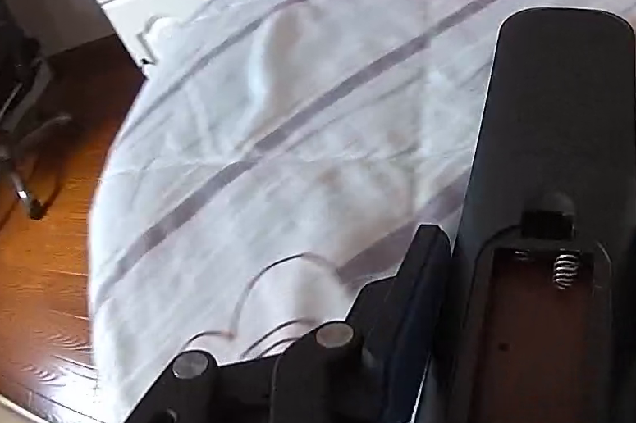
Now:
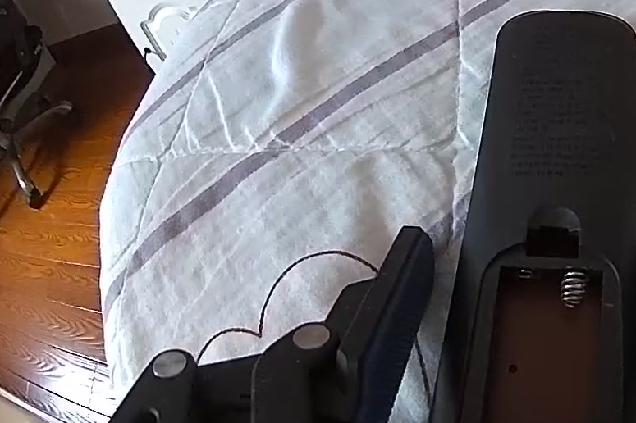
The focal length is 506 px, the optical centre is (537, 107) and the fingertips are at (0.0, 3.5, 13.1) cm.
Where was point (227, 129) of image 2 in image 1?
[207, 140]
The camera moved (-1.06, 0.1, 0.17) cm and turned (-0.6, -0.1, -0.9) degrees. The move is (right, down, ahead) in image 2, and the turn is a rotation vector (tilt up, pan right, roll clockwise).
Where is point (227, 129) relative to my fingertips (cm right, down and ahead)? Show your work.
In image 1: (207, 140)
Lens distortion: too large to triangulate
Depth ≈ 14.8 cm
Right of the camera ≈ -10.5 cm
Down from the camera ≈ 0.7 cm
Offset = (right, down, depth) - fingertips = (-10.5, 0.7, 14.8) - (0.0, 3.5, 13.1) = (-10.5, -2.8, 1.7) cm
Between the fingers? no
